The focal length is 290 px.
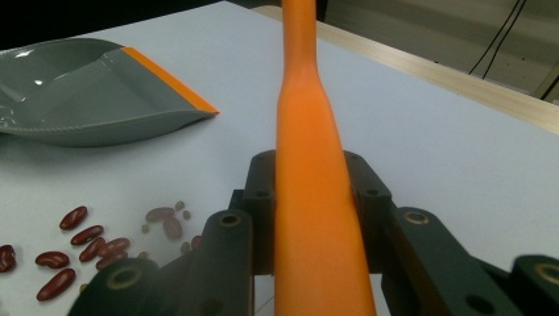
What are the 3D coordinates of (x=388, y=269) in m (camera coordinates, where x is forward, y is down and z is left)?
(0.071, 0.028, -0.027)

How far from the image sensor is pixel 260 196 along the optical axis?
3.11 inches

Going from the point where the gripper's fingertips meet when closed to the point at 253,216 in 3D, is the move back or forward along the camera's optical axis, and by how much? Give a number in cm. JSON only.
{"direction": "back", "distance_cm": 3.6}

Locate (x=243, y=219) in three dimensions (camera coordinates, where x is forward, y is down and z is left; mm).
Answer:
(71, 15, 9)

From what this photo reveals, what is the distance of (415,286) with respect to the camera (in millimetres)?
54

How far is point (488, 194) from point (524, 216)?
22mm

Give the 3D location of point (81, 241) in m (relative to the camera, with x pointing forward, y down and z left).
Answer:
(0.155, 0.046, 0.108)

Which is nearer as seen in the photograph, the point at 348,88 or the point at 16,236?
the point at 16,236

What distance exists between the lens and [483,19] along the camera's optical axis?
1068 millimetres

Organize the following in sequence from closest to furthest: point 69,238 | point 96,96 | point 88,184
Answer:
point 69,238, point 88,184, point 96,96

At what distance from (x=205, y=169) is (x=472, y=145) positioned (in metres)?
0.205

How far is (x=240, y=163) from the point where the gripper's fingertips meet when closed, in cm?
9.9

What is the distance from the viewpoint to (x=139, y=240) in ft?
0.520

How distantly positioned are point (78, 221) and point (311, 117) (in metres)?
0.156

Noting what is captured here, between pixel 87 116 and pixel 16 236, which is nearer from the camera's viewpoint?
pixel 16 236

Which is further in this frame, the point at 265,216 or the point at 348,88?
the point at 348,88

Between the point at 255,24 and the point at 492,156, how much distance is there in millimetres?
335

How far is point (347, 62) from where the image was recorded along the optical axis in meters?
0.323

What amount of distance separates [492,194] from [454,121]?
0.262 ft

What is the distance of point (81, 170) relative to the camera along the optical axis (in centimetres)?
19.6

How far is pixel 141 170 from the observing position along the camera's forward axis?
19.8 centimetres

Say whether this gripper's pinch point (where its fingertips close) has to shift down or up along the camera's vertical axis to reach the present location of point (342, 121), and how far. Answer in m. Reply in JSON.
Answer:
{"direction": "up", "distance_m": 0.037}

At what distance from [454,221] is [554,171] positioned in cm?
10.0

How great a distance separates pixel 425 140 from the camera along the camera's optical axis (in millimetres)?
227

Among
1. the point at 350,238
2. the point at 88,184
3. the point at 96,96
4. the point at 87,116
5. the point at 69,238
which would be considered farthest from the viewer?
the point at 96,96

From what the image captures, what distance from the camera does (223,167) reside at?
0.201 meters

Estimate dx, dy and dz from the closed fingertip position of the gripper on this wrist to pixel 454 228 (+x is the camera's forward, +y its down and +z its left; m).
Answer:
(0.056, 0.036, -0.095)
